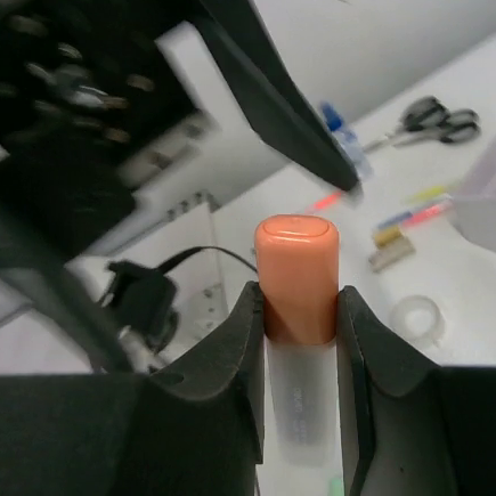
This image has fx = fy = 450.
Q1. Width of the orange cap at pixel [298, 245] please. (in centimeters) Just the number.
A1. 2.2

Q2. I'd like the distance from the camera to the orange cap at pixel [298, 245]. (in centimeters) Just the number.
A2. 11.8

